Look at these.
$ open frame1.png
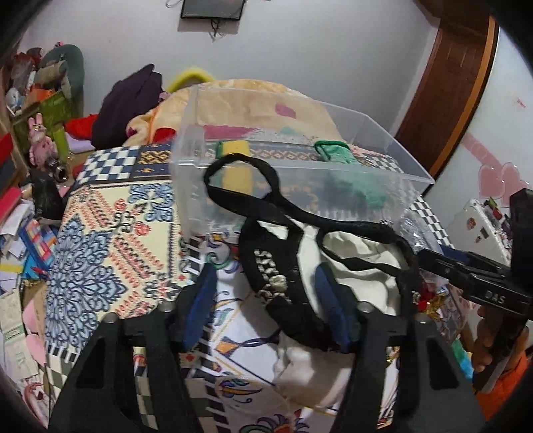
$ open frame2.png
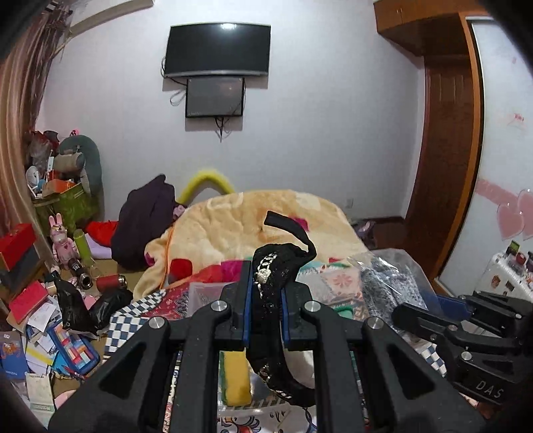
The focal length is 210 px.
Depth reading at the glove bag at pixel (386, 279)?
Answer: Approximately 0.130 m
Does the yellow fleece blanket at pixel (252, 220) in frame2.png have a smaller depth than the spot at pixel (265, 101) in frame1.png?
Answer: No
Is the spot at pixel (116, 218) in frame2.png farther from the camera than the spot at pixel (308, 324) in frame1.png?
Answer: Yes
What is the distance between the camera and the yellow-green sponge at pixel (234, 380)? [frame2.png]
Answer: Approximately 0.154 m
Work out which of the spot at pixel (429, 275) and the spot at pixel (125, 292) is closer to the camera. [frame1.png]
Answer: The spot at pixel (125, 292)
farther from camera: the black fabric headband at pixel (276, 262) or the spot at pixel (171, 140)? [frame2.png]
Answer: The spot at pixel (171, 140)
